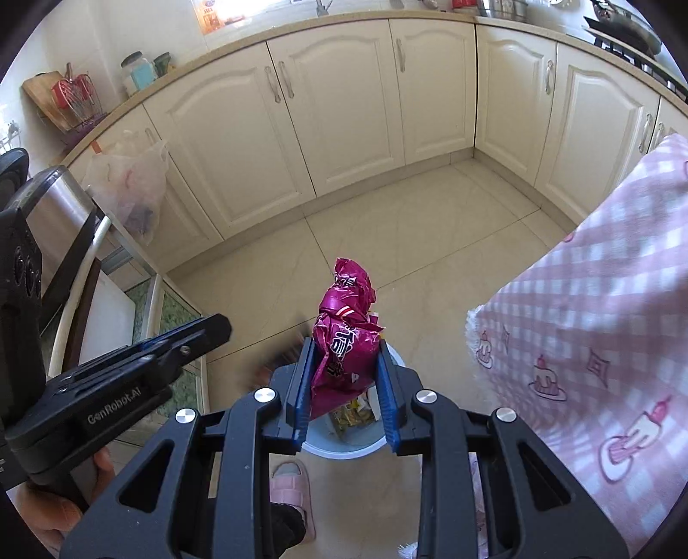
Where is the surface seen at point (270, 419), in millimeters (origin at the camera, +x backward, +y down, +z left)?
(-71, 43, 22)

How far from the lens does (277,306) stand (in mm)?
892

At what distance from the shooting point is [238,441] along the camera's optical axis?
0.187ft

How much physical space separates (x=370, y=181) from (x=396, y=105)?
14.16 inches

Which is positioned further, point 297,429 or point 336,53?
point 336,53

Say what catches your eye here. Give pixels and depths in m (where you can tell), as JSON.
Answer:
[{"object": "pale blue bin", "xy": [344, 449]}, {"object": "crumpled magenta wrapper", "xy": [344, 336], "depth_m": 0.109}, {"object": "pink checked cloth", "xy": [602, 323]}]

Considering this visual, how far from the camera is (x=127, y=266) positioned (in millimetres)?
548

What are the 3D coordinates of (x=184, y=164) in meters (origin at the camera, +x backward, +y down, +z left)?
(-0.732, -0.399, 0.547)

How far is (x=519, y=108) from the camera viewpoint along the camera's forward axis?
730 millimetres

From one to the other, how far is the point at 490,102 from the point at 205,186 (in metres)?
1.251

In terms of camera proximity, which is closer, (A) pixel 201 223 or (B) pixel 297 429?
(B) pixel 297 429

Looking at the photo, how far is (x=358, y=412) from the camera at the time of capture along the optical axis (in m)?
0.600

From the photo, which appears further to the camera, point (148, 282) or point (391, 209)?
point (391, 209)

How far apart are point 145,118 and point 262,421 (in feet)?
3.103

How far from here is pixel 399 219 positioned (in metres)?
1.021

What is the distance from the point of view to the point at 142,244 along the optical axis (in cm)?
74.3

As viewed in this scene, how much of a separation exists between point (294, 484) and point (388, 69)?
1322 mm

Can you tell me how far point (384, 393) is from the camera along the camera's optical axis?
0.286ft
